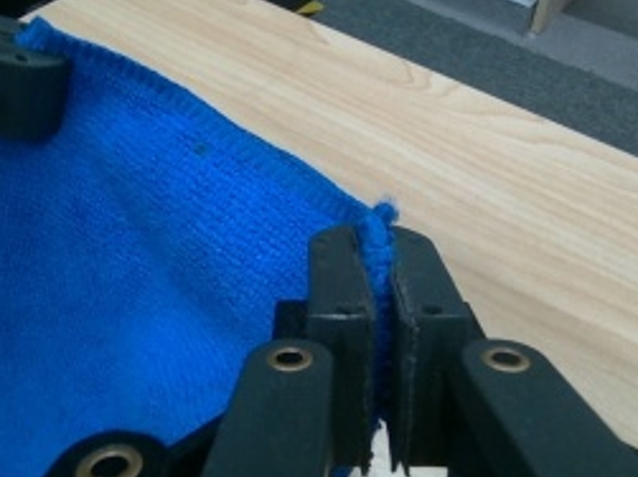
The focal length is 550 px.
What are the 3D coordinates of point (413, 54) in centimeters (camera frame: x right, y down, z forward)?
(22.8, -44.7, 133.4)

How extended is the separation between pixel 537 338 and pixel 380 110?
0.553 feet

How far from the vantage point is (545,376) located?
62 millimetres

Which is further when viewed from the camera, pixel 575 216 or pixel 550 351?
pixel 575 216

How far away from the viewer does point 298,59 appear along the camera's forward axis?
1.240 ft

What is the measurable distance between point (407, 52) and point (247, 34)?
3.380 ft

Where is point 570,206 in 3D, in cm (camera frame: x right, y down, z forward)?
(13.2, -1.7, 28.9)

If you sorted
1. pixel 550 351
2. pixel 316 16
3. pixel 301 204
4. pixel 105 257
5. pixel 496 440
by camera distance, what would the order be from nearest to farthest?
pixel 496 440, pixel 301 204, pixel 105 257, pixel 550 351, pixel 316 16

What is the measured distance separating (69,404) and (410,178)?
0.681ft

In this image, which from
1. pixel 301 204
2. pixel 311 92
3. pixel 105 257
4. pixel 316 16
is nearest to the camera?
pixel 301 204

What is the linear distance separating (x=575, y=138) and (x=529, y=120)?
0.028 meters

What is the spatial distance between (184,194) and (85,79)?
0.039m

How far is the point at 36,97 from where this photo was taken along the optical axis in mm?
133

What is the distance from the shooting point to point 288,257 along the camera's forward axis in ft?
0.405

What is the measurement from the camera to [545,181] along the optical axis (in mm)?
301

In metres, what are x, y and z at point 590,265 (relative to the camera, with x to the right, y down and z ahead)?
(0.132, 0.013, 0.266)

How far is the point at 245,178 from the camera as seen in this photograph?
0.136 m

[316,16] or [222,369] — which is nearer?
[222,369]

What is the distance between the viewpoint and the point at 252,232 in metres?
0.133

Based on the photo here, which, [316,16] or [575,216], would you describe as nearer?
[575,216]

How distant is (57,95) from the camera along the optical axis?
0.449 feet

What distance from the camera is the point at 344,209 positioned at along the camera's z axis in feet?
0.396

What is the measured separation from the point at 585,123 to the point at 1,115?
1.234 meters
